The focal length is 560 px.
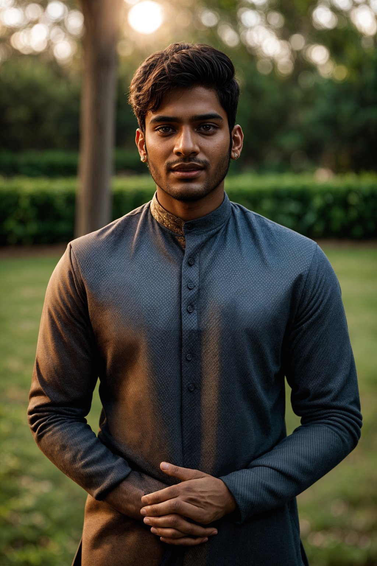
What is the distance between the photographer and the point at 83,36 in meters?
4.42

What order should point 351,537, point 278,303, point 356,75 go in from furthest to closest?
point 356,75 → point 351,537 → point 278,303

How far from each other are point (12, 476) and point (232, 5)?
4488mm

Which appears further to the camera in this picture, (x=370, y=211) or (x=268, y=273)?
(x=370, y=211)

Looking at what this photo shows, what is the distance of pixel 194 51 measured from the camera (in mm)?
1755

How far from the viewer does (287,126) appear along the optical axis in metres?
33.1

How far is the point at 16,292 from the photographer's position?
938 cm

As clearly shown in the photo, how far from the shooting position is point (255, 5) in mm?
6859

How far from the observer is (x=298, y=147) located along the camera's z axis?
31531 mm

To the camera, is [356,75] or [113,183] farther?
[113,183]

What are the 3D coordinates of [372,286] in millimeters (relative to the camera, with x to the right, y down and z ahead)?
(3198, 67, 9828)

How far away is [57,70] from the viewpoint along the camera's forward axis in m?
38.6

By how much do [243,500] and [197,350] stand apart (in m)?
0.48

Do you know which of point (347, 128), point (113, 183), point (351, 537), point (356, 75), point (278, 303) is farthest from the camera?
point (347, 128)

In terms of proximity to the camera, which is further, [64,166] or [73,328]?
[64,166]

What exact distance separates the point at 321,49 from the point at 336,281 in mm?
38720

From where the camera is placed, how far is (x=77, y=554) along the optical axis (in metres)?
2.03

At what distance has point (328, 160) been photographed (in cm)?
2966

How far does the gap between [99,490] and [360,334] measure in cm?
624

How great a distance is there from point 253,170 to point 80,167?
2621 centimetres

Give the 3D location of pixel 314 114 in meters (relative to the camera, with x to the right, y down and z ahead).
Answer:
(5.94, -7.90, 26.52)

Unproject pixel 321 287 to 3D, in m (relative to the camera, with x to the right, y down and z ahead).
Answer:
(0.43, 0.02, 1.81)

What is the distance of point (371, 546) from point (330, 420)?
87.2 inches
